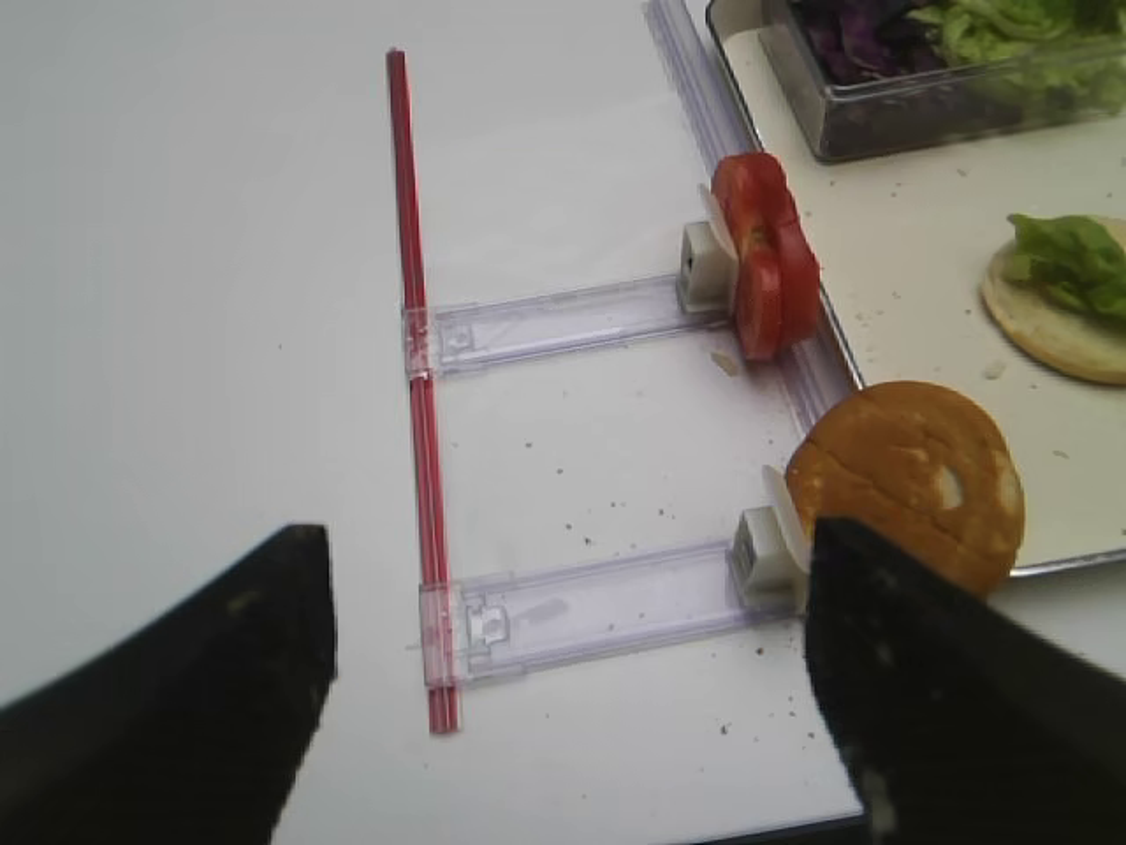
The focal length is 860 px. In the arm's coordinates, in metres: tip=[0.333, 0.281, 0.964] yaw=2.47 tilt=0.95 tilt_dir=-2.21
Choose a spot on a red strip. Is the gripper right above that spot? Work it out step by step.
Red strip: pixel (424, 418)
Where the gripper would land: (588, 796)
Gap right in the picture ≈ -0.071 m
Gap up in the picture ≈ 0.155 m
Picture right, in the arm's axes = (cos(yaw), sin(yaw)) = (cos(2.47), sin(2.47)) = (-0.783, 0.622)
Picture up, in the arm's axes = (-sin(yaw), cos(yaw)) = (-0.622, -0.783)
Move = gap right * picture right + gap up * picture up = -0.071 * (-0.783, 0.622) + 0.155 * (-0.622, -0.783) = (-0.041, -0.166) m
Goal = tip + move = (0.333, 0.281) + (-0.041, -0.166) = (0.292, 0.115) m
Length of the move = sqrt((-0.041)^2 + (-0.166)^2) = 0.171 m
Lined up (within 0.02 m)? 0.171 >= 0.02, so no
